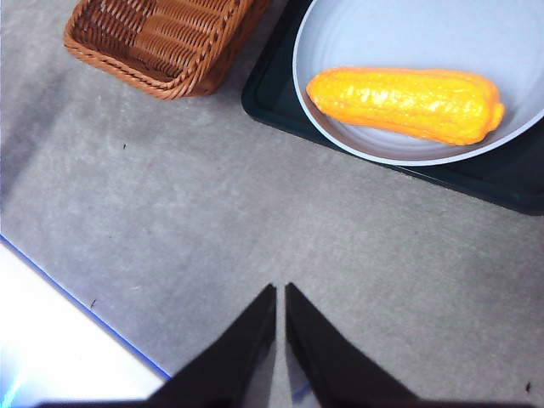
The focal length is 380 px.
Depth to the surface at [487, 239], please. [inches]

Approx. 10.0 in

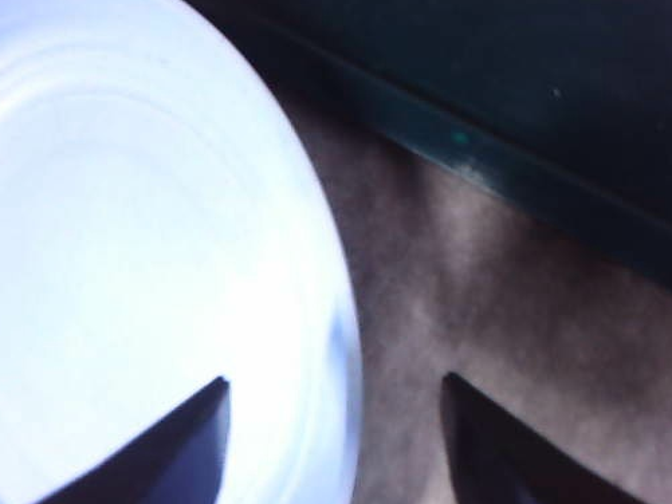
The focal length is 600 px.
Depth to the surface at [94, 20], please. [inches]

Approx. 6.0 in

